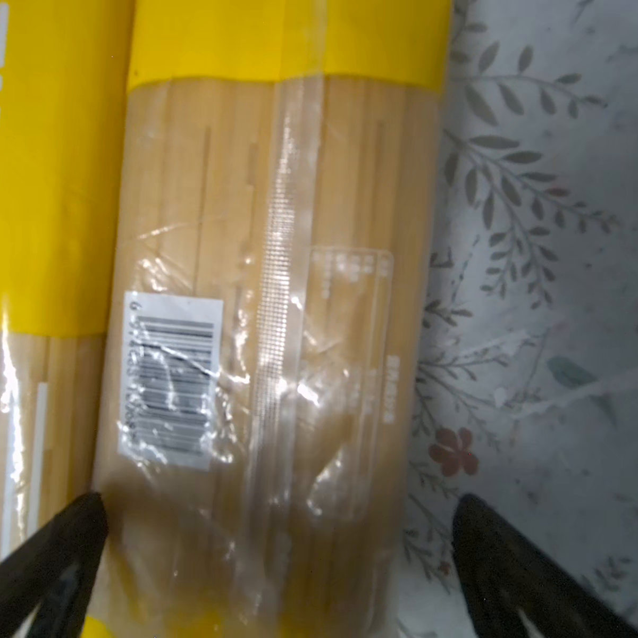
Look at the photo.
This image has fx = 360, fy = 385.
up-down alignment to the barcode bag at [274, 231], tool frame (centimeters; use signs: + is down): -7
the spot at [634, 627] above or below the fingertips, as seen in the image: below
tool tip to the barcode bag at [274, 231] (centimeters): 7
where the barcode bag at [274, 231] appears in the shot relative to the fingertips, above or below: above
